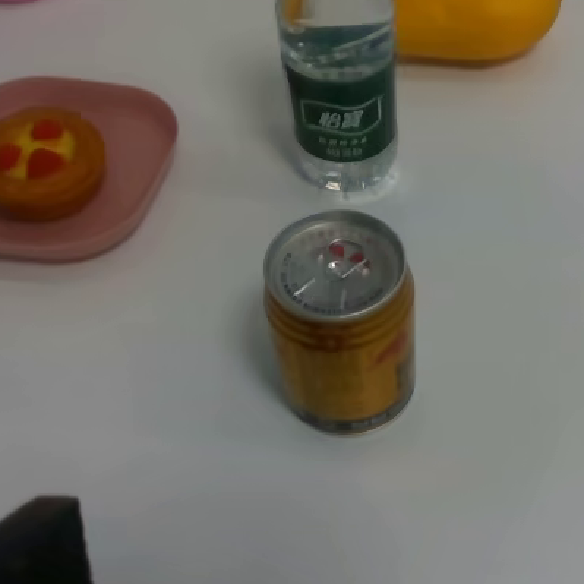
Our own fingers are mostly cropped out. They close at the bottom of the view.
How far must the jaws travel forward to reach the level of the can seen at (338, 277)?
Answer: The can seen at (338, 277): 250 mm.
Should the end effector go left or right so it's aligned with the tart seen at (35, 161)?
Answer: Hmm, left.
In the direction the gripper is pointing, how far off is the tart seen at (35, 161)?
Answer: It's 372 mm.
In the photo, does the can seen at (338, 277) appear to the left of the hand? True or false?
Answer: true
